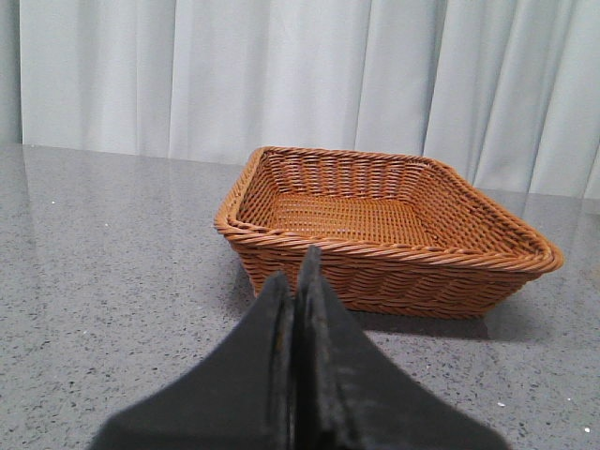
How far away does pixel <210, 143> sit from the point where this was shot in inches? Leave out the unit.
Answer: 31.2
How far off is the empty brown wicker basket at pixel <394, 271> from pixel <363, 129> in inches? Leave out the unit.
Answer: 19.4
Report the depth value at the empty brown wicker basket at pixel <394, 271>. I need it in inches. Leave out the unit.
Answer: 12.0
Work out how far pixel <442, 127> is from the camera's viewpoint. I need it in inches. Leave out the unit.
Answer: 29.8
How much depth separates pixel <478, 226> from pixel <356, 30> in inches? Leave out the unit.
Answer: 11.7
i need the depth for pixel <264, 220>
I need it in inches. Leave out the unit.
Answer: 18.1
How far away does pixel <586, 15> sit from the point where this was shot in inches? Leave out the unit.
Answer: 28.1
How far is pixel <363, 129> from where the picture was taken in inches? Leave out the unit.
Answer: 30.2
